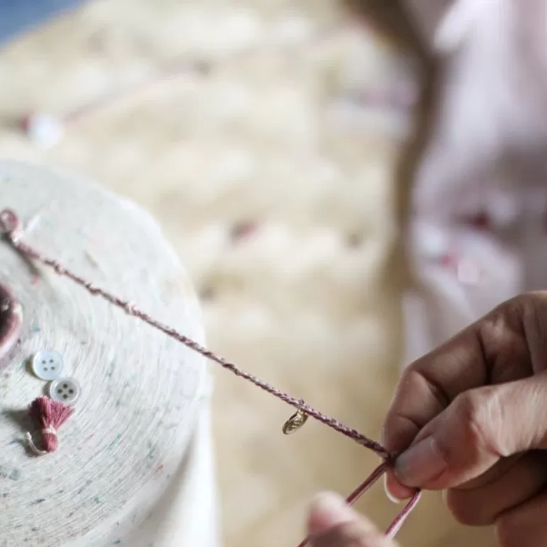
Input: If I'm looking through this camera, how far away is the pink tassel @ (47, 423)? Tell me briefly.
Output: Approximately 18.5 in.
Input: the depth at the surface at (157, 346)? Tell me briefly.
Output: 19.6 in, roughly.
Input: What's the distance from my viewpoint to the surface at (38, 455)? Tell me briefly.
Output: 18.5 in or so.
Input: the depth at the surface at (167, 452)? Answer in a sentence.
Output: I'd estimate 18.8 in.
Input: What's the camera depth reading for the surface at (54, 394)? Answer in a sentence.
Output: It's roughly 18.8 in from the lens.
